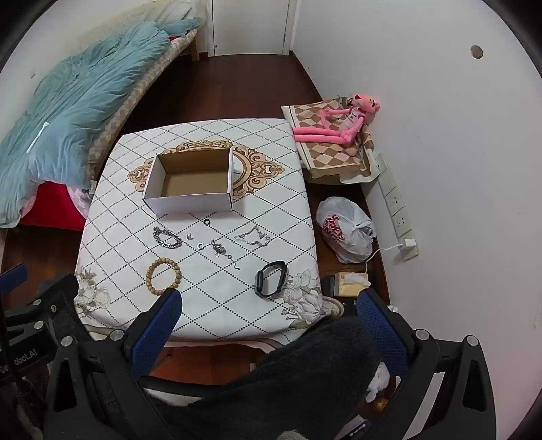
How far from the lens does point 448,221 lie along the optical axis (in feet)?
1.429

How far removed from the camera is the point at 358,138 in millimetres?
823

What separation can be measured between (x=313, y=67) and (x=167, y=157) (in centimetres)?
156.7

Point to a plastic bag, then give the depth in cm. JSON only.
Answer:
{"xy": [345, 230], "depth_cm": 72.9}

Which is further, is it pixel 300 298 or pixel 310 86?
pixel 310 86

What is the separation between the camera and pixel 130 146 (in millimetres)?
501

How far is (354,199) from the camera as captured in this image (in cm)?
94.8

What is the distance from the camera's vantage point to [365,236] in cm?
75.4

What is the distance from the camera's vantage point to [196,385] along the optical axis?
330 millimetres

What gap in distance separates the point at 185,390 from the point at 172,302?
381mm

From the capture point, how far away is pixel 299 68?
1.616m

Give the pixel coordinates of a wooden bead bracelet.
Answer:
(163,277)

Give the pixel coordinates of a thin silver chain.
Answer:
[252, 237]

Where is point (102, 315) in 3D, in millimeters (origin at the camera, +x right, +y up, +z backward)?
(-352, -181, -307)

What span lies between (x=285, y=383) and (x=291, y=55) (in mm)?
2761

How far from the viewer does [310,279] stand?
1.260 feet

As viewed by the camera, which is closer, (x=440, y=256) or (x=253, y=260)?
(x=253, y=260)

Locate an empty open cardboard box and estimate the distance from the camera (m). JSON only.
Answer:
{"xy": [191, 184], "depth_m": 0.450}

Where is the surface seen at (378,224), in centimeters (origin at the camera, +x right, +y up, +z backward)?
(47.0, 2.6, -81.7)

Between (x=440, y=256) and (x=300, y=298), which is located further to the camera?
(x=440, y=256)

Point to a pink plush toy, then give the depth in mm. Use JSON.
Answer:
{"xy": [354, 127], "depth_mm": 728}

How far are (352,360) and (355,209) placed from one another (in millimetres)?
661

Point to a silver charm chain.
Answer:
(222,252)
